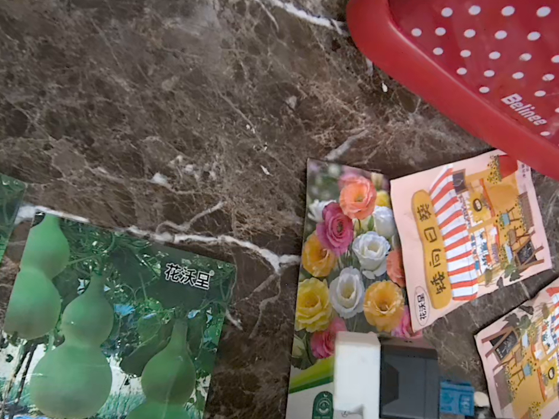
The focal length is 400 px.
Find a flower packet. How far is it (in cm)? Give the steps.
Location: (466, 208)
Edge pixels: (452, 163), (483, 294)
Apparent size = √((483 - 452)² + (294 - 163)²) = 135 px
Physical size ≈ 10.8 cm
Depth = focal length × physical size / apparent size = 400 × 10.8 / 135 = 32.0 cm
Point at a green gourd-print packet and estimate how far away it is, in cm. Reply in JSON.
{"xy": [118, 304], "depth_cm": 22.4}
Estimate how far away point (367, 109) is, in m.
0.300
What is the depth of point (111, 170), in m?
0.227
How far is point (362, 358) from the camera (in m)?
0.177
